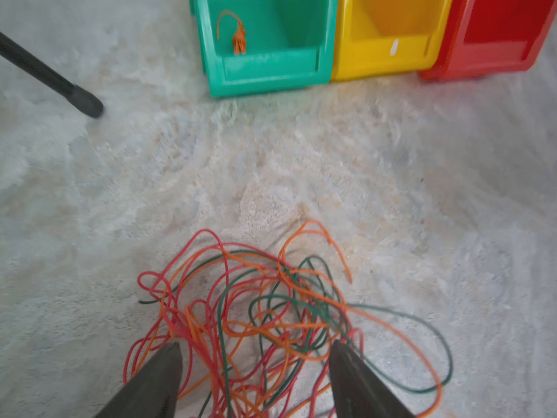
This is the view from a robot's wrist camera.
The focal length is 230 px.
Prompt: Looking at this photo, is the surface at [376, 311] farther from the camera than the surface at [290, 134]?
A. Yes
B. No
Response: B. No

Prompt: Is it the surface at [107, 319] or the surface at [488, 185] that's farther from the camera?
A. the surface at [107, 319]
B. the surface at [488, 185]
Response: B. the surface at [488, 185]

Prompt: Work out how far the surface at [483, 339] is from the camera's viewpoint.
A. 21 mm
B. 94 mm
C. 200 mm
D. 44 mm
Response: C. 200 mm

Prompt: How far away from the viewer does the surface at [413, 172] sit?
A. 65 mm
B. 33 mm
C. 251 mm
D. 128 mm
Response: C. 251 mm

